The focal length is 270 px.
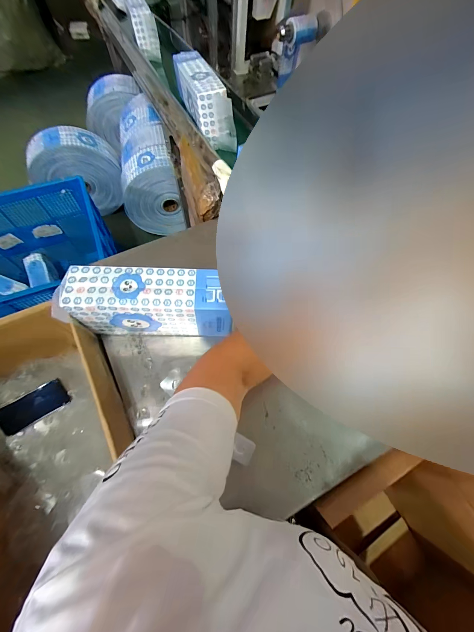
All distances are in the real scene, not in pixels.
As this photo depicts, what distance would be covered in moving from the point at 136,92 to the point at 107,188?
588mm

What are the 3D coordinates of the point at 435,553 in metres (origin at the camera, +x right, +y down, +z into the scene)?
(0.595, 0.712, 0.809)

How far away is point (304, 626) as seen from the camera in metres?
0.19

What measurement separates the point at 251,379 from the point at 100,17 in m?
2.74

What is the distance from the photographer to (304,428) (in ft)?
1.88

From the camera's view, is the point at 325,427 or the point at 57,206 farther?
the point at 57,206

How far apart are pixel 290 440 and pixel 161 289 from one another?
407 millimetres

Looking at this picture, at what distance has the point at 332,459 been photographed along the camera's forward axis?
0.55 metres

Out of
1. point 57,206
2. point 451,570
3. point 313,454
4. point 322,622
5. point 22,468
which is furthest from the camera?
point 57,206

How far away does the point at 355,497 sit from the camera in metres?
0.52

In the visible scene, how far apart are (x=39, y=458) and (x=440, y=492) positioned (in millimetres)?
960

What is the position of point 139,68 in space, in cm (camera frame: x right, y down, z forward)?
(-45.3, -114.4, 124.8)

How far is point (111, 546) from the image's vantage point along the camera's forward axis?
156 mm

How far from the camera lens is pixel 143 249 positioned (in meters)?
0.74

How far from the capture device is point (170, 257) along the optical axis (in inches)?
30.61

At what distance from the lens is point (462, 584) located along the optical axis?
756 millimetres

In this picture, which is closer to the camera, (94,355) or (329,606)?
(329,606)

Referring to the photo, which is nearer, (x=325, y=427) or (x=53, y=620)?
(x=53, y=620)

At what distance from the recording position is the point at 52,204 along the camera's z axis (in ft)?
4.51

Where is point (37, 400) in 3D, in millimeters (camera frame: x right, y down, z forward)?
(-501, 213, 679)

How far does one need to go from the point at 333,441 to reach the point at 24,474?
733 mm

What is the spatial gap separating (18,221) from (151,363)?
1.39 meters

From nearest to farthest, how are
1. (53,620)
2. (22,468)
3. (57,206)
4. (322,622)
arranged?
(53,620) → (322,622) → (22,468) → (57,206)
